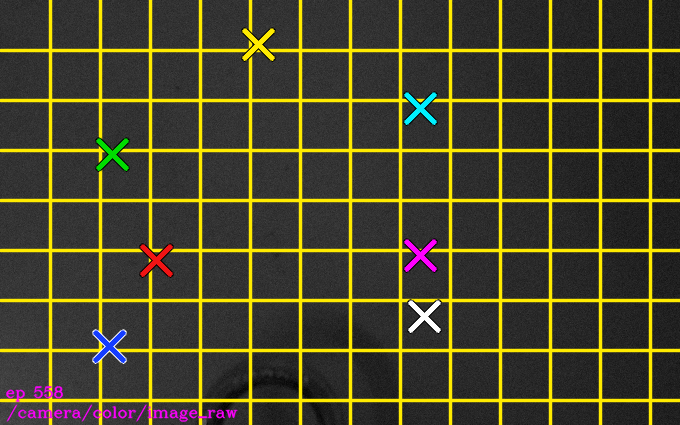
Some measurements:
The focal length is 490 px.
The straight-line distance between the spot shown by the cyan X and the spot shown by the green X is 65 mm.
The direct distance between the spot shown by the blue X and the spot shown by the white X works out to 66 mm.
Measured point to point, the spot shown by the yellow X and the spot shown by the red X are 47 mm apart.
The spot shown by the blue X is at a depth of 93 mm.
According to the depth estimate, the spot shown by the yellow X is 104 mm from the camera.
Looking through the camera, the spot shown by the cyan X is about 108 mm away.
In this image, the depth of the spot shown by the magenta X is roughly 105 mm.
